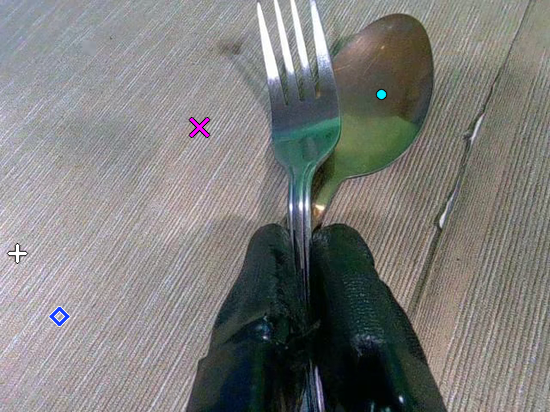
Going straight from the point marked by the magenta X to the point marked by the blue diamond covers 86 mm.
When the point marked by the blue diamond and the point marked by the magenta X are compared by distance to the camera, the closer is the point marked by the blue diamond.
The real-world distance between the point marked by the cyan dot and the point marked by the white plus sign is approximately 146 mm.
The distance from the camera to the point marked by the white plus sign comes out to 131 mm.
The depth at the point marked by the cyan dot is 119 mm.
